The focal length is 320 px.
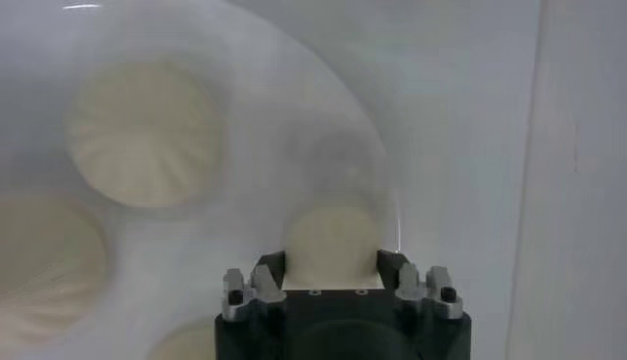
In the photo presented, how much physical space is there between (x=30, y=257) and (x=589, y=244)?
52.0 centimetres

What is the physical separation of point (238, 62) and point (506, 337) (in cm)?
36.8

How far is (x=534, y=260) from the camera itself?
34.3 centimetres

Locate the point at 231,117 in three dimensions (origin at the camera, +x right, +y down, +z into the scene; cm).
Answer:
(-5.5, -4.4, 21.1)

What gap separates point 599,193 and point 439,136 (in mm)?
253

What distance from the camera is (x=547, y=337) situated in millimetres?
360

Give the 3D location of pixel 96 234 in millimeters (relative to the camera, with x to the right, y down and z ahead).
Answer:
(-127, 28, 185)

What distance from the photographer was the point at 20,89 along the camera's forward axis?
16.7 centimetres

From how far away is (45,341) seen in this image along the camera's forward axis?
173 millimetres

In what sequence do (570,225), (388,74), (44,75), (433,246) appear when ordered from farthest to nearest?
1. (570,225)
2. (433,246)
3. (388,74)
4. (44,75)

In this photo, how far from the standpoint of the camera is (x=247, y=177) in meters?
0.218

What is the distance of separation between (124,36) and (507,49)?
0.322 m

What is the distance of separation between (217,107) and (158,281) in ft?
0.381

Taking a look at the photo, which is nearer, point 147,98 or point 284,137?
point 147,98

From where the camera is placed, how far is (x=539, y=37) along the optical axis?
1.055 feet

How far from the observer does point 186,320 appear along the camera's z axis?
8.26 inches

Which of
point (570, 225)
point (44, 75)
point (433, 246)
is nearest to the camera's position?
point (44, 75)

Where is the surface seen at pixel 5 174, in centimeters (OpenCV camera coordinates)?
(-16.4, -0.6, 16.9)

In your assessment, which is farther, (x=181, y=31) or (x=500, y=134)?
(x=500, y=134)

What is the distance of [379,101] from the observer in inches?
10.18

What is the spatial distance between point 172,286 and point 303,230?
92mm

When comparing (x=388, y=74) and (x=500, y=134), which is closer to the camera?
(x=388, y=74)

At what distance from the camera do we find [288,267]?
8.96 inches
